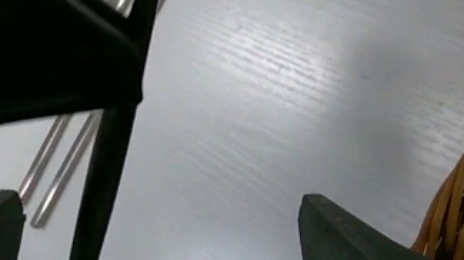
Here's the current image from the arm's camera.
### how far sideways is the silver utensil near column 73, row 155 from the tool tip
Tell me briefly.
Just about 6.2cm to the left.

### Estimate the distance between the camera and the silver utensil near column 73, row 155. Tell me briefly.
35.3cm.

